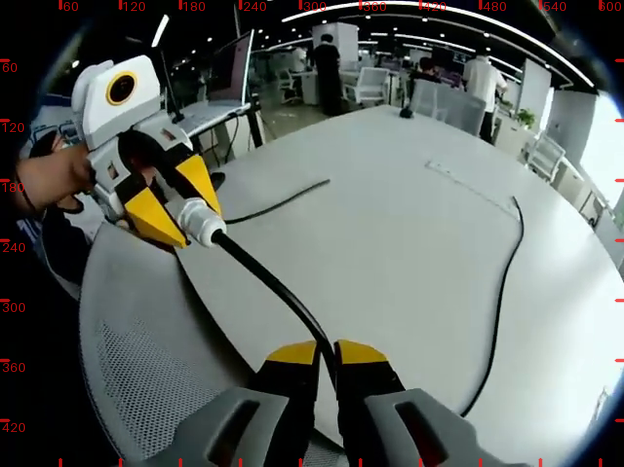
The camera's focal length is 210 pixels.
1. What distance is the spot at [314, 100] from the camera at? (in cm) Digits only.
330
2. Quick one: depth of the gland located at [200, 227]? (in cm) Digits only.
10
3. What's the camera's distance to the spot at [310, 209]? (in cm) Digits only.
37
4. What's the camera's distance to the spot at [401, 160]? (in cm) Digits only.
49
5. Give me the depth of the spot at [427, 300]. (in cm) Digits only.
25
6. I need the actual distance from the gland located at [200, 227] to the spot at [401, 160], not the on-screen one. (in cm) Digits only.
53
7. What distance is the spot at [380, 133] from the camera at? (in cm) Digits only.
62
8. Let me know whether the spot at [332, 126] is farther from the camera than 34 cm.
Yes
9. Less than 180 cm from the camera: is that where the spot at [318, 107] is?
No
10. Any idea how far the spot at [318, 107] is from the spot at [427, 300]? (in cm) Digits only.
406
